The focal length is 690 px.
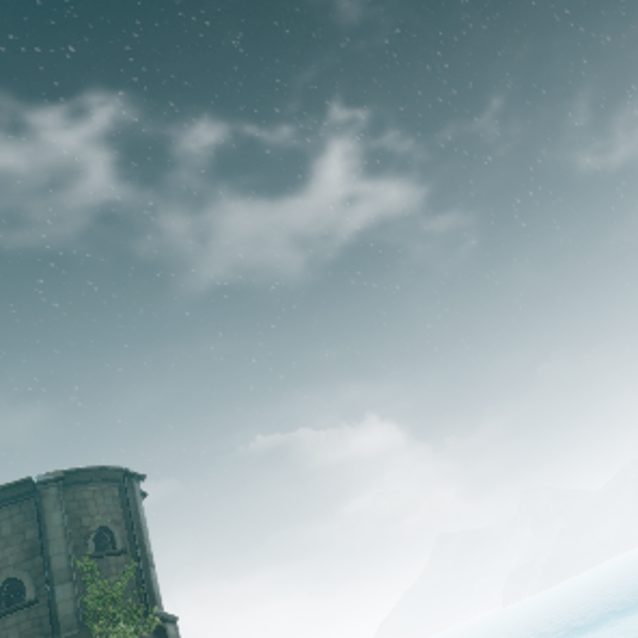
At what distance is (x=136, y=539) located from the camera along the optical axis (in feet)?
93.7

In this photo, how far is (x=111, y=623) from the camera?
2605cm

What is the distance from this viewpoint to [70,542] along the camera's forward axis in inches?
1053

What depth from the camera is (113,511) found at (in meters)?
28.7

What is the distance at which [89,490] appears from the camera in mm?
28425

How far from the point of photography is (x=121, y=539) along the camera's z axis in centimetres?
2835

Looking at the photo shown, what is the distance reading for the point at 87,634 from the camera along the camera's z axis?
2515cm
